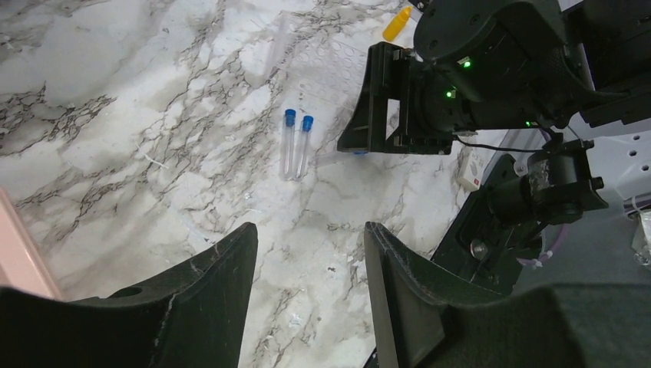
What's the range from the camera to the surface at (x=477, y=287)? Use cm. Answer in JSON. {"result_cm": 7.8}
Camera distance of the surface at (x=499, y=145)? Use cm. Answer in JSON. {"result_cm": 55.2}
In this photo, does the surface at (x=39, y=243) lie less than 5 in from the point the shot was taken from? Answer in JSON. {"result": false}
